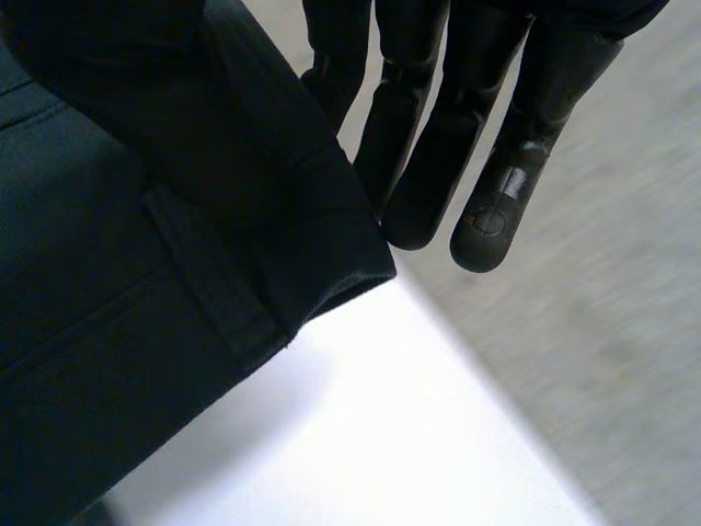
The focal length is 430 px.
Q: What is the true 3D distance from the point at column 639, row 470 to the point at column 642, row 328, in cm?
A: 18.4 cm
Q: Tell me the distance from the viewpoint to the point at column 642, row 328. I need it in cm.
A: 51.8 cm
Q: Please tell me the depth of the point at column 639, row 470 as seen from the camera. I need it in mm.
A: 538 mm
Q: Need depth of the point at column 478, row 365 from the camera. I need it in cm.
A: 61.5 cm
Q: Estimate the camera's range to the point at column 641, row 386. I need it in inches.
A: 20.7 in
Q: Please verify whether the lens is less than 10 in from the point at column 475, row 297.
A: no
